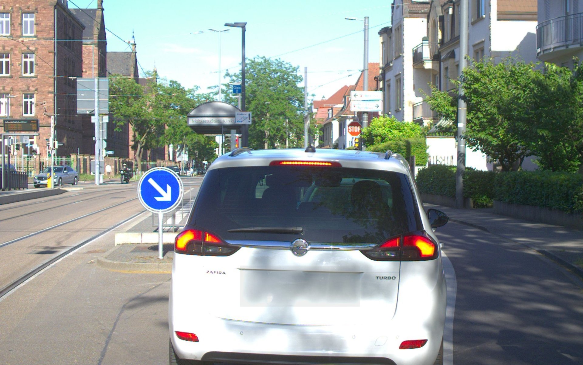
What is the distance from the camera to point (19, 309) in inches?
430

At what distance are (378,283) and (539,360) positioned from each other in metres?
2.88

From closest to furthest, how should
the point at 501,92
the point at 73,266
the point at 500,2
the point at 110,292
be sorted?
the point at 110,292 < the point at 73,266 < the point at 501,92 < the point at 500,2

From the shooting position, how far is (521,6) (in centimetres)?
4960

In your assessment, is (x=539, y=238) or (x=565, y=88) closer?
(x=539, y=238)

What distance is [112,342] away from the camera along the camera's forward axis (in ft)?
29.5

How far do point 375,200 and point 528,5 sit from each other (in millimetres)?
45441

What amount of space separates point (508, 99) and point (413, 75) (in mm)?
37528

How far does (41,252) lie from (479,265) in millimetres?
7391

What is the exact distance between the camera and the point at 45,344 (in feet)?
28.9

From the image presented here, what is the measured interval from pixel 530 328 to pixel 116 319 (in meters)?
4.07

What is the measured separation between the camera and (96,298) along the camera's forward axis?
38.9 ft

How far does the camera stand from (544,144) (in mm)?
34502

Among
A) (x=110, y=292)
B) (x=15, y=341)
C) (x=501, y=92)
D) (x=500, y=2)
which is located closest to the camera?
(x=15, y=341)

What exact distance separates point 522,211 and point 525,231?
4.89 m

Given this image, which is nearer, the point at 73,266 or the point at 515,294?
the point at 515,294

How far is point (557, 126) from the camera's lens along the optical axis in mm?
28741

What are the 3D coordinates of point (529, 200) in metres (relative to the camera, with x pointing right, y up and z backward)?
(6.53, -0.59, -28.32)

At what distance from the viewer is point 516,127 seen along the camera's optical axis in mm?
34438

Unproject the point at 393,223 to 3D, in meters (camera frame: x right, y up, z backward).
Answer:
(0.62, -0.27, -6.28)

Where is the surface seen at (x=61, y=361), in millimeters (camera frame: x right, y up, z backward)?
(-1767, -1407, -8061)

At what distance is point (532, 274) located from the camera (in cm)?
1523

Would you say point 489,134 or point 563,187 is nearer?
point 563,187
